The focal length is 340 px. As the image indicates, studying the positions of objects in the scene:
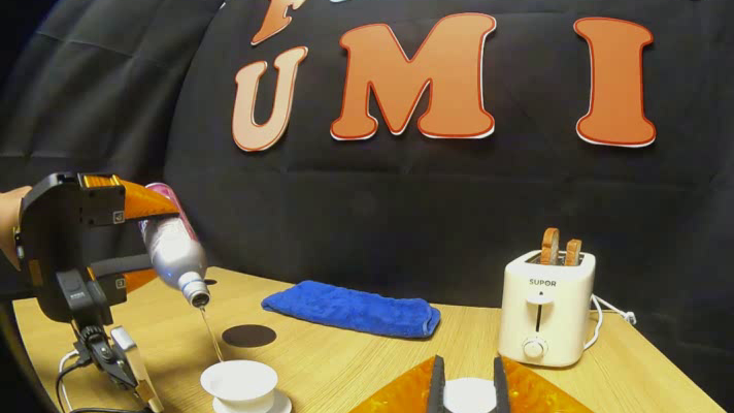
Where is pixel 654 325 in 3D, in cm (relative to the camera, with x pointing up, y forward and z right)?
(-26.0, 39.5, 51.2)

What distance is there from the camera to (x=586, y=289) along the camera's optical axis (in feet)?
1.010

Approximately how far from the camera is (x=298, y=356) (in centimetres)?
43.3

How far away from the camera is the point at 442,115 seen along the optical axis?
1.907 ft

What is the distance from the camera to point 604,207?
1.457 ft

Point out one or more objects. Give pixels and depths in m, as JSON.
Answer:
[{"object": "white teacup lid", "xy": [470, 399], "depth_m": 0.104}]

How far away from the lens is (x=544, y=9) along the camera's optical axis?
1.480 ft

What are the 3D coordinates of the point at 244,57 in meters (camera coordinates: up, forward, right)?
(0.541, 0.938, -0.444)

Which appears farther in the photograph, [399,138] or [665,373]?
[399,138]

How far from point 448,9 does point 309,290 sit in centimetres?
74.0

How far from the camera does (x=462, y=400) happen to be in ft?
0.343

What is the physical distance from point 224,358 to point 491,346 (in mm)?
409

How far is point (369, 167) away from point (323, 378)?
0.458 metres

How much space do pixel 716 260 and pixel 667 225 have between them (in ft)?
0.438

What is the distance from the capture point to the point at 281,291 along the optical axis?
0.689 meters

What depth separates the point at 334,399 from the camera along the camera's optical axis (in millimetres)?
322

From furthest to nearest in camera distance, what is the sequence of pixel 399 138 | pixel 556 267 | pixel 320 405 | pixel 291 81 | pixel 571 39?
1. pixel 291 81
2. pixel 399 138
3. pixel 571 39
4. pixel 556 267
5. pixel 320 405

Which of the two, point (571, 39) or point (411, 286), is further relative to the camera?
point (411, 286)
